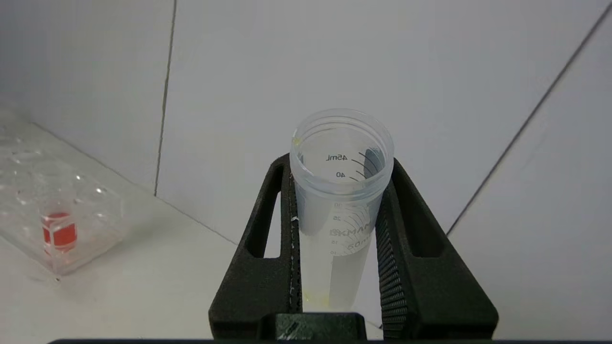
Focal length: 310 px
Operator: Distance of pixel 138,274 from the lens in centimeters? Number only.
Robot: 38.3
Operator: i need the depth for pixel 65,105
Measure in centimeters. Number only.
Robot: 51.2
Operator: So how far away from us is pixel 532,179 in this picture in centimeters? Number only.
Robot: 29.5
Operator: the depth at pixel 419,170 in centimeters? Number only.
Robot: 33.1
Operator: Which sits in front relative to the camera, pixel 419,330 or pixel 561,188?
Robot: pixel 419,330
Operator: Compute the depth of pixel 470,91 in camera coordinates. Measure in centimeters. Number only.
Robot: 28.7
